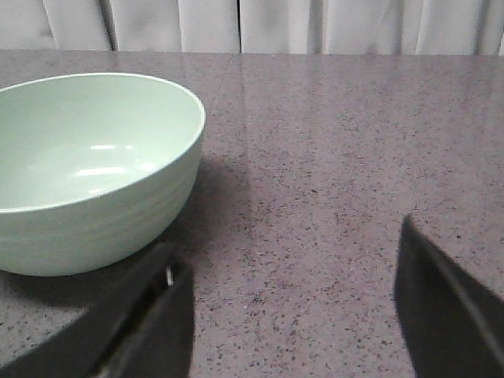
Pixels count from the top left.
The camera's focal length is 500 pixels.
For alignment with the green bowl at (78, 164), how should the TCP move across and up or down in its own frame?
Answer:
left: 18.6 cm; down: 10.9 cm
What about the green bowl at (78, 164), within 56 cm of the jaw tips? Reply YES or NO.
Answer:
YES
